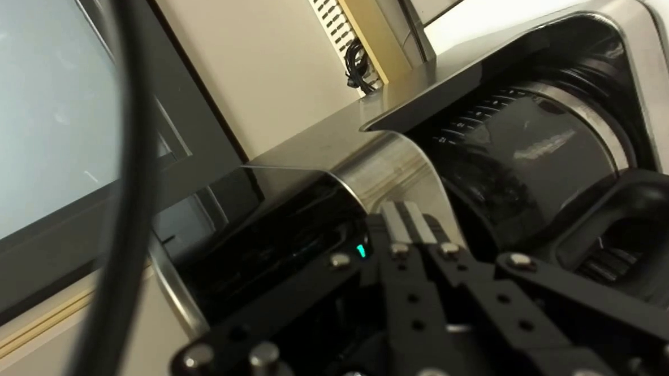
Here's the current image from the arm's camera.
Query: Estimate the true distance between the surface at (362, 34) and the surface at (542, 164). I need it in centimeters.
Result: 37 cm
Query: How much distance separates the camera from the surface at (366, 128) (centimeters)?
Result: 26 cm
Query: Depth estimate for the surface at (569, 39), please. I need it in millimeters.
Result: 304 mm
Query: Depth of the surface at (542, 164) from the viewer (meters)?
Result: 0.28 m
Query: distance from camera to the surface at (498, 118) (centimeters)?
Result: 30 cm
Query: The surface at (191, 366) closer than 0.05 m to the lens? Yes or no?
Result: no
